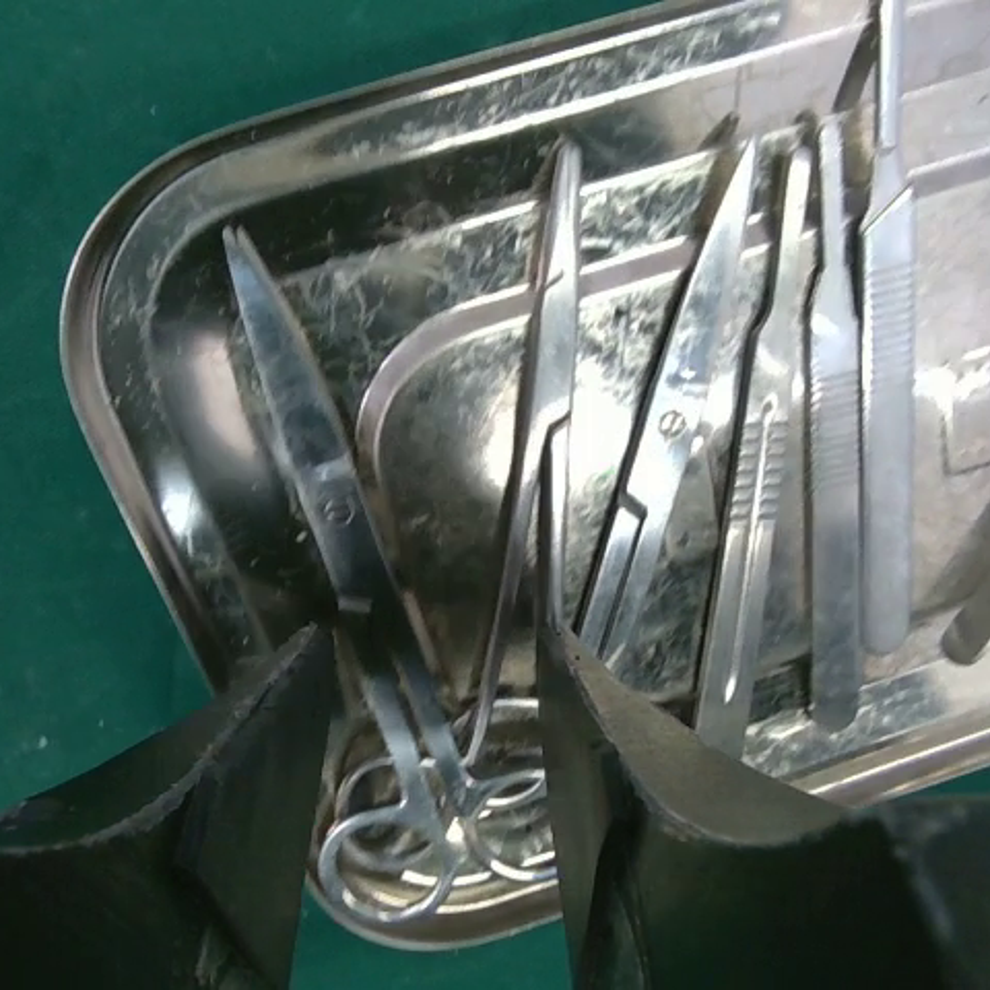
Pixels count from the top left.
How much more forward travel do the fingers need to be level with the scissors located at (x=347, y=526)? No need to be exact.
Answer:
The scissors located at (x=347, y=526): 1cm.
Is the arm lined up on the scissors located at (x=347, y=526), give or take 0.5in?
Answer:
No.
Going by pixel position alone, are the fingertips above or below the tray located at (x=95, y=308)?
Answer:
The fingertips appear below the tray located at (x=95, y=308) in the picture.
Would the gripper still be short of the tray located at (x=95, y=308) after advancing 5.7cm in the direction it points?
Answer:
No.
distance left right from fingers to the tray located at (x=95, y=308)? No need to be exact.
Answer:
Best guess: 5cm left.
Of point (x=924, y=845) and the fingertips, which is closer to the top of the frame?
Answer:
The fingertips are closer to the top edge than point (x=924, y=845).
